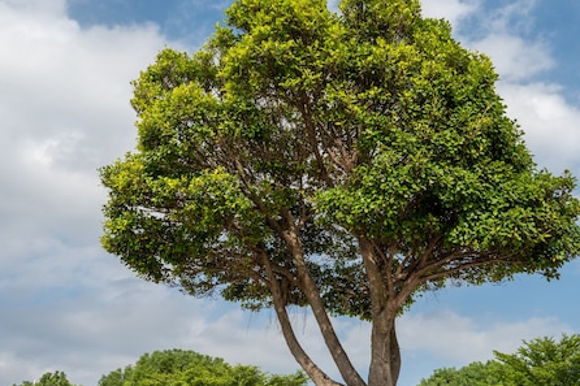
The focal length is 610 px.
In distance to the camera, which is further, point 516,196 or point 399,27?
point 399,27

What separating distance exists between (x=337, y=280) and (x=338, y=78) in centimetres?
605

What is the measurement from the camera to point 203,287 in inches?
656

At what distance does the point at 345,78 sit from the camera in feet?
44.1

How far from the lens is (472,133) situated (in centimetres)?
1221

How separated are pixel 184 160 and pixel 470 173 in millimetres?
6430

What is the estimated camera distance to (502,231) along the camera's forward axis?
11.8 metres

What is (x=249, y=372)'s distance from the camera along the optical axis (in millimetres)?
34032

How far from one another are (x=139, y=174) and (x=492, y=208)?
302 inches

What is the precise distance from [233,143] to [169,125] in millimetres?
1482

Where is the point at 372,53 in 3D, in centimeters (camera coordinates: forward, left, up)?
(1306, -178, 301)

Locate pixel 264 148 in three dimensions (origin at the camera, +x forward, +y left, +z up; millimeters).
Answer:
(14775, 607, 1069)

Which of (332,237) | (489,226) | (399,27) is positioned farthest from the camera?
(332,237)

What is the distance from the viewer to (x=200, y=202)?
523 inches

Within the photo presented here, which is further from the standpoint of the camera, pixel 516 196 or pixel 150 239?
pixel 150 239

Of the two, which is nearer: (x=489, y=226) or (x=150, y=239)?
(x=489, y=226)

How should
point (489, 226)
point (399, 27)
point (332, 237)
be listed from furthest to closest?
point (332, 237)
point (399, 27)
point (489, 226)

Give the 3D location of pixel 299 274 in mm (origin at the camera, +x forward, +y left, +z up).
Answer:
(15179, -246, -2006)

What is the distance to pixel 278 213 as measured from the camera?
15027mm

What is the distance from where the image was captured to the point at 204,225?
13.7 meters

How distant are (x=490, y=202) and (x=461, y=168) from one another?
90cm

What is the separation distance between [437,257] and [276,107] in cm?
517

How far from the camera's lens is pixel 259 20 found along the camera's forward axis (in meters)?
13.2
